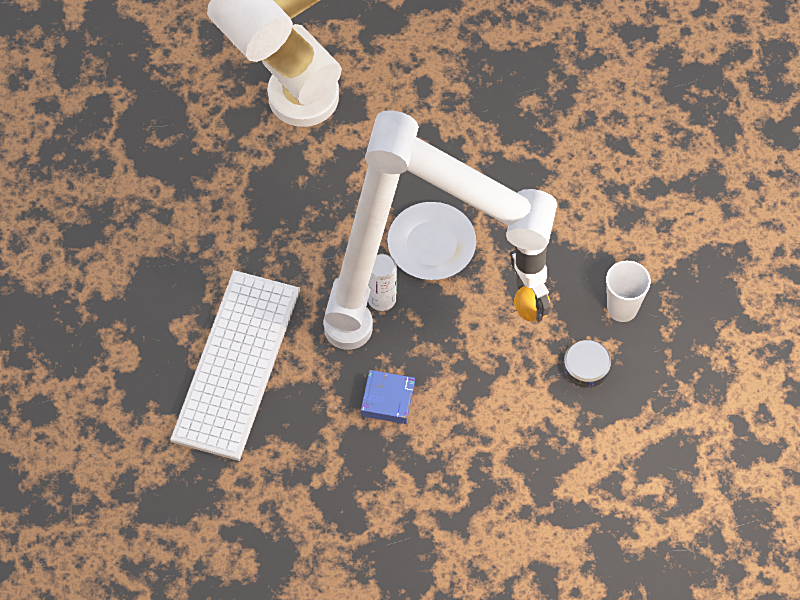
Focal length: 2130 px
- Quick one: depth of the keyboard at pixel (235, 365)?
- Close to 3.88 m.
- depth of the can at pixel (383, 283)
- Maybe 3.85 m.
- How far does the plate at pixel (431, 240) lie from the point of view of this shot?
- Looks like 4.01 m.
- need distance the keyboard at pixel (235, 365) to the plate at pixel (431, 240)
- The distance is about 0.45 m.
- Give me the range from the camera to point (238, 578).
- Somewhere near 3.71 m.
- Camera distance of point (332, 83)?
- About 4.07 m from the camera.
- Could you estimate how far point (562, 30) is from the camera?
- Its depth is about 4.23 m.
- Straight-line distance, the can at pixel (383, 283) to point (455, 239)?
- 0.23 m or so.
